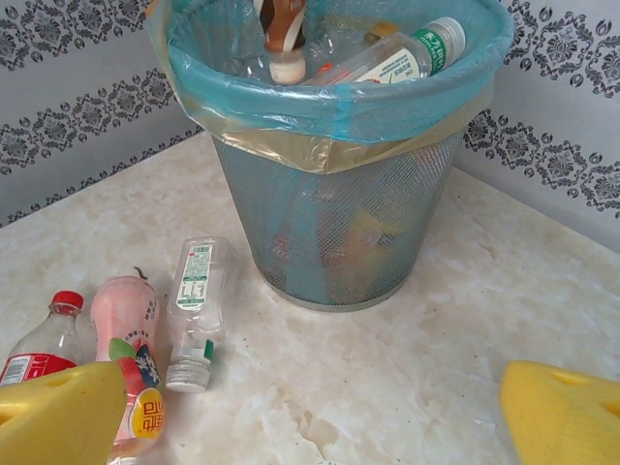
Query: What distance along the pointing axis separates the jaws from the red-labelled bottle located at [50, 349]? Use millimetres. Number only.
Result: 214
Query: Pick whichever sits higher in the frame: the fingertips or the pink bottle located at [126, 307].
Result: the pink bottle located at [126, 307]
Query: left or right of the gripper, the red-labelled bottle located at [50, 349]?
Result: left
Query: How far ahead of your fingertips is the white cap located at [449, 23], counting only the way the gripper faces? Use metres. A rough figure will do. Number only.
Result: 0.31
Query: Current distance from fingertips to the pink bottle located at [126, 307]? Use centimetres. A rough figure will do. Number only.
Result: 34
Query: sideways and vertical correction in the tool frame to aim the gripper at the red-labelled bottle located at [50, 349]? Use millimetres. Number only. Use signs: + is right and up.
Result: -251, -185
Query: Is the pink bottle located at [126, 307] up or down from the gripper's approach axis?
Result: down
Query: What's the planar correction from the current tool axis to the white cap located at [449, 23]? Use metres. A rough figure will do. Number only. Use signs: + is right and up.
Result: 0.12, 0.10
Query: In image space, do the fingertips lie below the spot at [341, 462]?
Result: no
